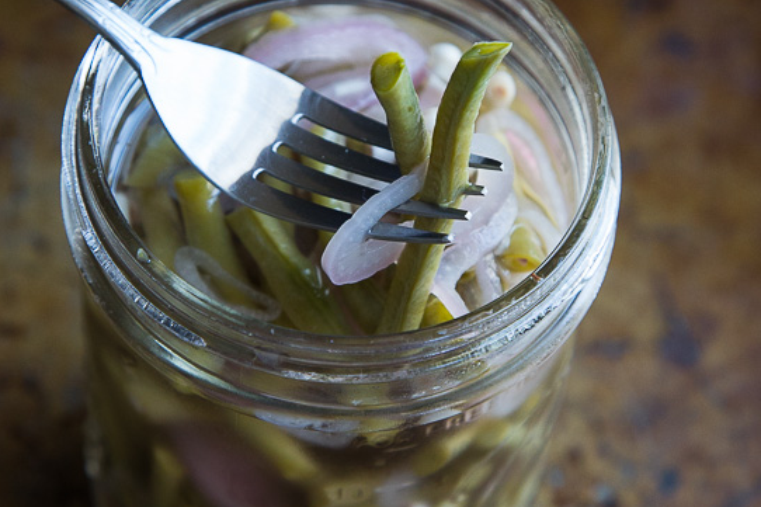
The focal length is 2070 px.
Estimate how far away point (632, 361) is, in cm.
41.6
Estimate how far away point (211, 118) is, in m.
0.317
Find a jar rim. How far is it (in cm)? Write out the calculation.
Location: (346, 347)
Edges: (63, 153), (615, 149)
Size in the image = √((615 − 63)² + (153 − 149)²) = 552 px
Physical size ≈ 8.3 cm
Depth = focal length × physical size ÷ size in the image = 2070 × 8.3 ÷ 552 = 31.1 cm
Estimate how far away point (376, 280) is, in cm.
31.8
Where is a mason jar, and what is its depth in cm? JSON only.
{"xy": [303, 416], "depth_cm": 30.8}
